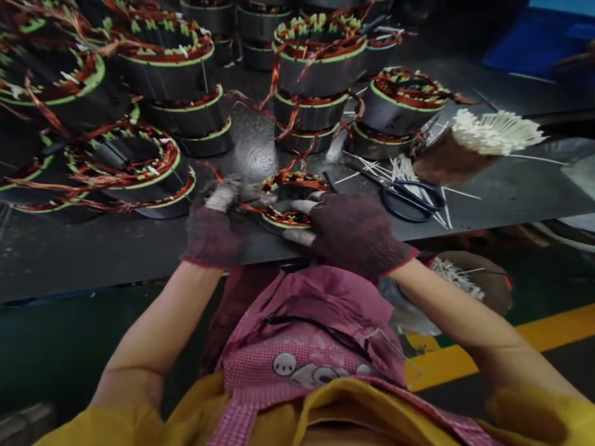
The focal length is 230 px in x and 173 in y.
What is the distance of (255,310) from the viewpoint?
0.48 metres

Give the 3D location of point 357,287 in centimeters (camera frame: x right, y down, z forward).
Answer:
(12.4, 18.2, 52.7)

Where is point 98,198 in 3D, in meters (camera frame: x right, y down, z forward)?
(-0.292, -0.048, 0.305)

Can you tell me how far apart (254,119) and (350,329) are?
59.2cm

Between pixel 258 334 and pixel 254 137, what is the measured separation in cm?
51.4

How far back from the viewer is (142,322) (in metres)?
0.26

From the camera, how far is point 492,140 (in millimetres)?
317

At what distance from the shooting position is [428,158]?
0.41 m

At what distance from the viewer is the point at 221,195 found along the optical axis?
25.6cm

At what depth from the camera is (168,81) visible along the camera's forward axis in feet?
0.80

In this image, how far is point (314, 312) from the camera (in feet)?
1.59

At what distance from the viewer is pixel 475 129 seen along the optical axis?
0.32m

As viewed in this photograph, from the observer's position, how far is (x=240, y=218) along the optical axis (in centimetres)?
28.4

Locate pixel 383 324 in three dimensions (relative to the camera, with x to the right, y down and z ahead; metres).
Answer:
(0.173, 0.276, 0.514)

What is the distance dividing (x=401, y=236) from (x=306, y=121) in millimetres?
287
